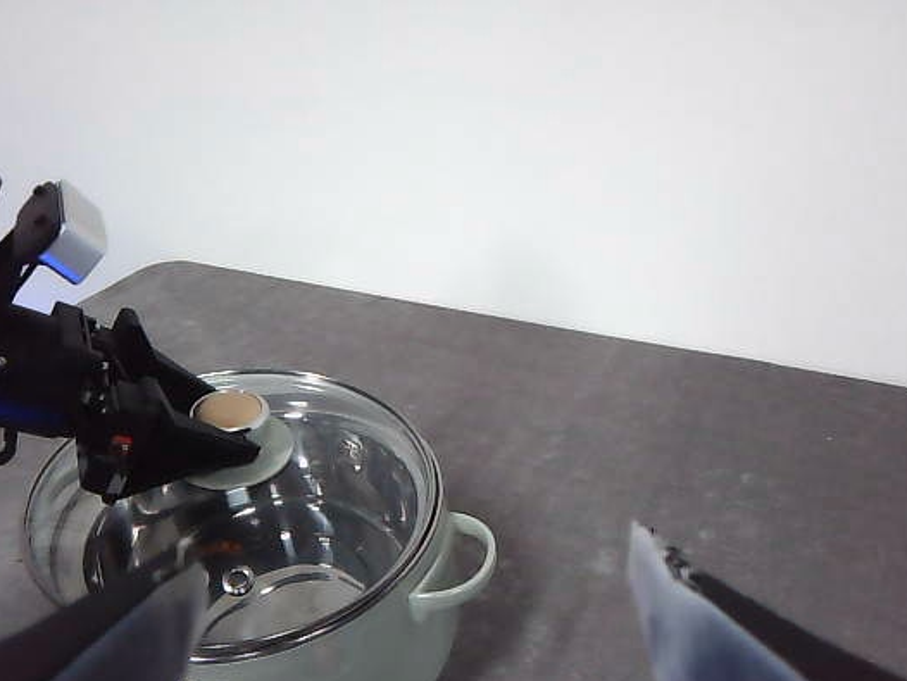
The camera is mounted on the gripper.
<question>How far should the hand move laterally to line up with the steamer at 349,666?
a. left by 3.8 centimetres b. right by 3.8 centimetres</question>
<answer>a</answer>
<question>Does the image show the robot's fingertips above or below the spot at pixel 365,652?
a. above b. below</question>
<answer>a</answer>
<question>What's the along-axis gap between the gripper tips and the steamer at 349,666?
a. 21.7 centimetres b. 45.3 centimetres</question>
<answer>a</answer>
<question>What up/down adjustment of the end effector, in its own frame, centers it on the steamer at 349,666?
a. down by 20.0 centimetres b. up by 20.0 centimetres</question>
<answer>a</answer>
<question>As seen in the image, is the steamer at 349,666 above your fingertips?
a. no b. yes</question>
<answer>a</answer>
